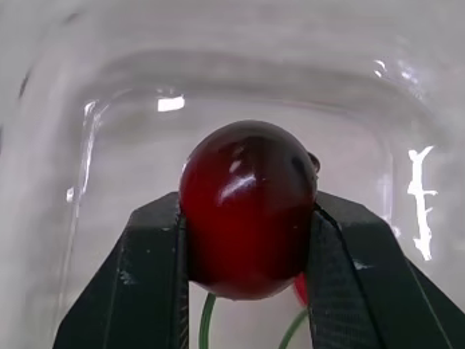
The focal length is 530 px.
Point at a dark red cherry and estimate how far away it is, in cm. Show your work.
Pixel: (248, 208)
Opposite edges: (248, 121), (248, 298)
Size in pixels = 298 − 121 = 177 px
True size ≈ 3.0 cm
Distance from the camera = focal length × true size / size in pixels = 530 × 3.0 / 177 = 9.0 cm
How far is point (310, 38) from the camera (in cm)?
17.6
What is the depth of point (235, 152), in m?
0.09
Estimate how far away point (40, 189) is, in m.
0.17
